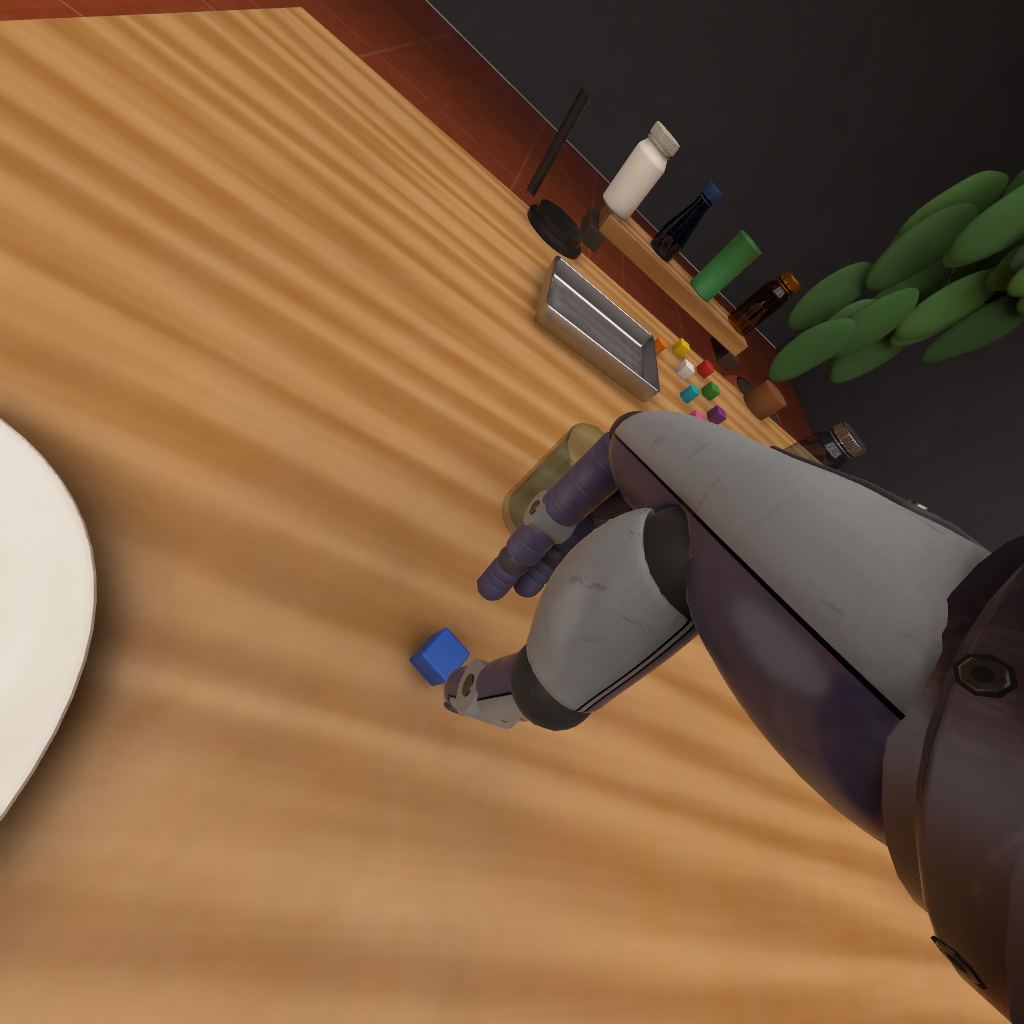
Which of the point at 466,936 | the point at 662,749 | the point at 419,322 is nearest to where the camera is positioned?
the point at 466,936

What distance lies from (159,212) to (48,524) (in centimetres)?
24.3

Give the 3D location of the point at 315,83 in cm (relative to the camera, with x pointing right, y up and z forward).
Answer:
(-22.9, 49.8, 44.8)

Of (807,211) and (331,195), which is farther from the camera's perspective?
(807,211)

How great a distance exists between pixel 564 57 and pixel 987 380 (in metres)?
4.93

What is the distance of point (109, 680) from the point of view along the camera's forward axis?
0.515ft

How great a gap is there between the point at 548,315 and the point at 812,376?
19.558ft

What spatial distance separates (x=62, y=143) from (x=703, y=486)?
0.43 m

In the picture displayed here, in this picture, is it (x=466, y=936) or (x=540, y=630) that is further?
(x=466, y=936)

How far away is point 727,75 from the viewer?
12.123ft

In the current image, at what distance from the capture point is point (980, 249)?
1.23m

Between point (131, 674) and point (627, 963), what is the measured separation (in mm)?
297

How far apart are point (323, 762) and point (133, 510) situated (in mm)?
151

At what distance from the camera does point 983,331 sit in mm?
1418

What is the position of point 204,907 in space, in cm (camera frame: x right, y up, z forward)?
(-11.6, -14.9, 14.5)

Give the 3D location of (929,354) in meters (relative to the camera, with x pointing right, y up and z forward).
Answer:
(1.648, 0.622, 1.519)

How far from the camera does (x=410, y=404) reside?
311 millimetres

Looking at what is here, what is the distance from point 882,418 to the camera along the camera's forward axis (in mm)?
3952

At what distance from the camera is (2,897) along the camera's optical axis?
0.12m

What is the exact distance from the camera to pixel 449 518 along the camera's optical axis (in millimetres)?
283

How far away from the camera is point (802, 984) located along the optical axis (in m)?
0.27

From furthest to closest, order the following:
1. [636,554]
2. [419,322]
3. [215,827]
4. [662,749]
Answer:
1. [419,322]
2. [662,749]
3. [215,827]
4. [636,554]

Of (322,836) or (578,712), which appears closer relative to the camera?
(578,712)
